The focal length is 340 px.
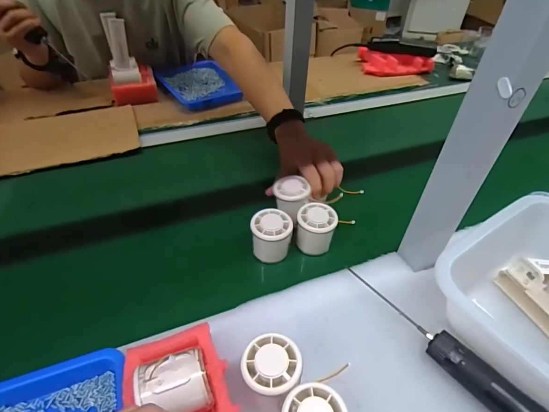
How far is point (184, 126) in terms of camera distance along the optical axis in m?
0.743

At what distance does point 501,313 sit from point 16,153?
35.82 inches

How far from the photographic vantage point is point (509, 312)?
0.431 meters

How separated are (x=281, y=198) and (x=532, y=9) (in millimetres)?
344

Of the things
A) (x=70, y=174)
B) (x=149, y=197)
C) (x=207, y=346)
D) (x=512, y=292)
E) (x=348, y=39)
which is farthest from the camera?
(x=348, y=39)

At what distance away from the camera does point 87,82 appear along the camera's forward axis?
0.832 m

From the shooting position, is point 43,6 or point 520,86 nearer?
point 520,86

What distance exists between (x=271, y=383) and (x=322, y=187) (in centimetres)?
29.9

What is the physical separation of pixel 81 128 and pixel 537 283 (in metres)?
0.911

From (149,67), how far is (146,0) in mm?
145

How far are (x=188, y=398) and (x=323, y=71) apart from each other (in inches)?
34.76

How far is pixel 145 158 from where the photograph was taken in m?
0.688

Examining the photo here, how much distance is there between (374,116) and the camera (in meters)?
0.807

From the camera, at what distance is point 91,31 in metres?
0.779

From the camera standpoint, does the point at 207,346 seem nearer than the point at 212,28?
Yes

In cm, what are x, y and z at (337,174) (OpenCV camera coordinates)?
(10.0, -5.0, 53.3)

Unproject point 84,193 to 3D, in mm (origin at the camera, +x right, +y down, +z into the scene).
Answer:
(-373, -24, 677)

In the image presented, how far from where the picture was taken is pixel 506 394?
32.7 cm

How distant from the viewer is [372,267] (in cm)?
46.9

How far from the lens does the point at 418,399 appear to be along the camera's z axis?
1.144ft

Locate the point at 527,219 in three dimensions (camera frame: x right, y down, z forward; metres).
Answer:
(0.345, 0.019, 0.455)

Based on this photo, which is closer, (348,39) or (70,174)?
(70,174)

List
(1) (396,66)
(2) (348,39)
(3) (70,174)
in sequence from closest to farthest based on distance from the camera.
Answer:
(3) (70,174) < (1) (396,66) < (2) (348,39)
